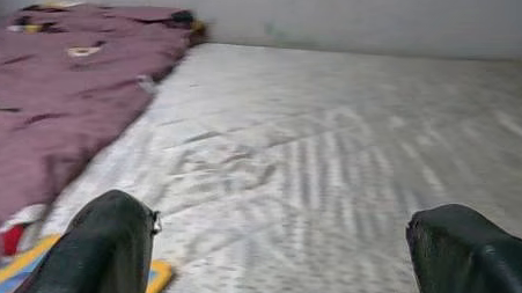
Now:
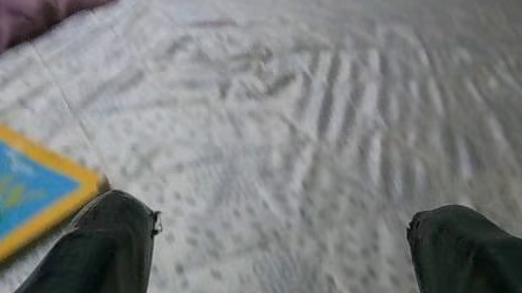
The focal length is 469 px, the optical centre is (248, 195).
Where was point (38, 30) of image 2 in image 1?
[80, 169]
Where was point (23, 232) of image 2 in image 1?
out of view
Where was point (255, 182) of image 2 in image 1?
[270, 248]
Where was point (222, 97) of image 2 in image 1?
[228, 193]
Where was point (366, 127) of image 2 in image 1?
[337, 194]
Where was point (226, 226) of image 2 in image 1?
[260, 280]
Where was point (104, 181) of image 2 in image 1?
[170, 266]
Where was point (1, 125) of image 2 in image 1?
hidden
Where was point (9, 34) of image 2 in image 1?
[65, 176]
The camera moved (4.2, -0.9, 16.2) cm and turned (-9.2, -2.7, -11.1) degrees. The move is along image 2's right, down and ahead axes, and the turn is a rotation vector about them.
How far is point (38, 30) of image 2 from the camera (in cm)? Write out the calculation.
Match in image 1: (80, 169)
Lens distortion: small
Corrected for the turn = (80, 169) rotated by (9.2, 2.7, 11.1) degrees = (116, 63)
Disparity in x = 116 − 38 = 78 px
Pixels from centre = 116 − 248 = -132 px
Depth = (focal length × move right − pixels from centre × move ahead) ÷ disparity = (469 × 4.2 − (-132) × 16.2) ÷ 78 = (1969.8 − (-2138.4)) ÷ 78 = 4108.2 ÷ 78 = 52.7 cm
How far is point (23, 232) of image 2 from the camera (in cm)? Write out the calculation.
Match in image 1: out of view, so can't triangulate
Estimated depth ≈ 29.1 cm
